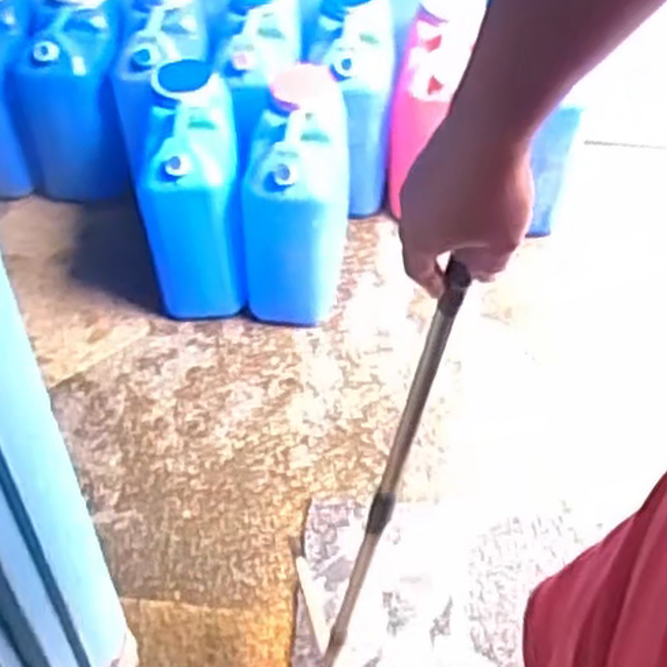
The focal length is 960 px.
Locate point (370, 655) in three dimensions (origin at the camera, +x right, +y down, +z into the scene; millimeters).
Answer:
(51, 445, 1339)

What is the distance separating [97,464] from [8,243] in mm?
594

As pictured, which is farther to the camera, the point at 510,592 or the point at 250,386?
the point at 250,386

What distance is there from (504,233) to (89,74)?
5.115 feet

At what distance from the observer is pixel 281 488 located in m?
1.709

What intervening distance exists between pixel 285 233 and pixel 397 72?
1.496 ft

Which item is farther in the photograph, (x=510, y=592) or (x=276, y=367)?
(x=276, y=367)

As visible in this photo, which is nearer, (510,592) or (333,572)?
(333,572)

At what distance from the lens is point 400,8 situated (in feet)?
7.553

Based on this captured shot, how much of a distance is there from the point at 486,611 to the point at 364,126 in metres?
0.967

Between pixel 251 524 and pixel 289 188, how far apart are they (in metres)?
0.584

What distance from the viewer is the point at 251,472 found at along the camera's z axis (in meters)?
1.733

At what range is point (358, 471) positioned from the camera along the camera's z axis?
68.39 inches

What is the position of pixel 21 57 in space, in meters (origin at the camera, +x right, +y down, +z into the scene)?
(-0.632, -0.559, 1.913)

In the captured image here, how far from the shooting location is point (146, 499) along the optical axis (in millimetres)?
1697

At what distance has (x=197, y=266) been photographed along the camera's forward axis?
1.830m

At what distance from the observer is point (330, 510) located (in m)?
1.655

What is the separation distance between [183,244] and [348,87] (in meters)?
0.446

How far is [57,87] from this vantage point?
6.449 ft

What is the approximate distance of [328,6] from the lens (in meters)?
2.009

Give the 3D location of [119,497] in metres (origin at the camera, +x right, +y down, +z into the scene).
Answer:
(-0.380, 0.289, 1.703)

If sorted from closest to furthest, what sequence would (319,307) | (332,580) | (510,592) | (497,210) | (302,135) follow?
(497,210)
(332,580)
(510,592)
(302,135)
(319,307)

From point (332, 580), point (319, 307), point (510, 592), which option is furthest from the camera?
point (319, 307)
